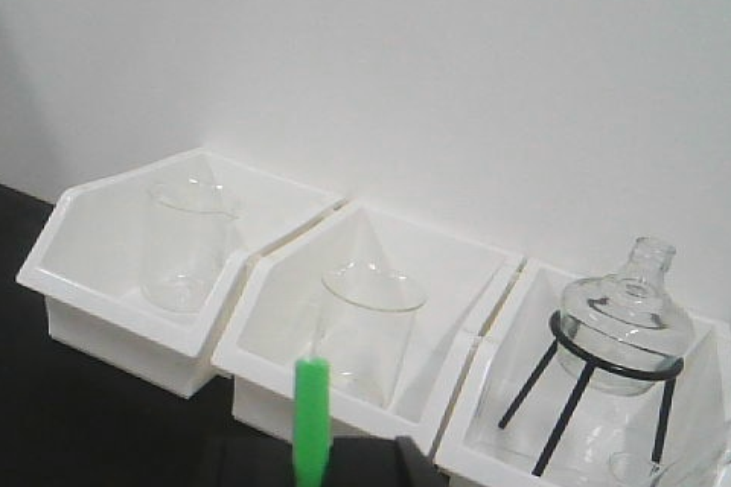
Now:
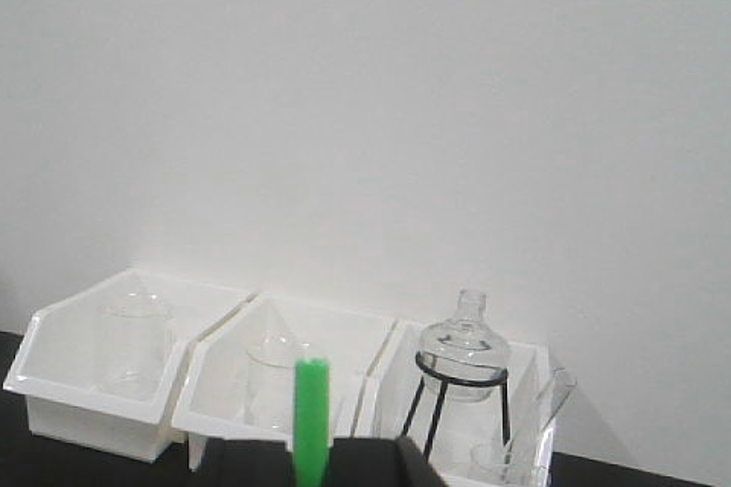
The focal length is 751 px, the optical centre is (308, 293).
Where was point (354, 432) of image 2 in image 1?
[450, 409]
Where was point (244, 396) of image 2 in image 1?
[311, 334]
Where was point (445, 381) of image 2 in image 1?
[590, 362]
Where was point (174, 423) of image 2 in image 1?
[214, 360]
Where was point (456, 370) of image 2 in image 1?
[606, 349]
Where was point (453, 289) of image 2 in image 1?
[610, 230]
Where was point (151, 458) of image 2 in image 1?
[186, 394]
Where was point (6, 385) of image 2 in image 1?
[20, 279]
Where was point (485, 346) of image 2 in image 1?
[657, 323]
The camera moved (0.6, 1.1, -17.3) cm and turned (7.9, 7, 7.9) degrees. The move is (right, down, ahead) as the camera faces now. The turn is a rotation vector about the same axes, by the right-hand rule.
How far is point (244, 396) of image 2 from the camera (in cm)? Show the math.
In image 1: (311, 334)
Lens distortion: small
With the camera's turn undone = (311, 334) rotated by (-7.9, -7, -7.9) degrees = (231, 445)
Parallax in y = 445 - 396 = 49 px
Pixels from centre = 445 - 293 = 152 px
Depth = (focal length · move down - pixels from centre · move ahead) / parallax = (751 · 1.1 - 152 · (-17.3)) / 49 = (826.1 - (-2629.6)) / 49 = 3455.7 / 49 = 70.5 cm
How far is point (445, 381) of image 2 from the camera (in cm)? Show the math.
In image 1: (590, 362)
Lens distortion: small
With the camera's turn undone = (590, 362) rotated by (-7.9, -7, -7.9) degrees = (507, 431)
Parallax in x = 507 - 445 = 62 px
Pixels from centre = 507 - 308 = 199 px
Depth = (focal length · move right - pixels from centre · move ahead) / parallax = (751 · 0.6 - 199 · (-17.3)) / 62 = (450.6 - (-3442.7)) / 62 = 3893.3 / 62 = 62.8 cm
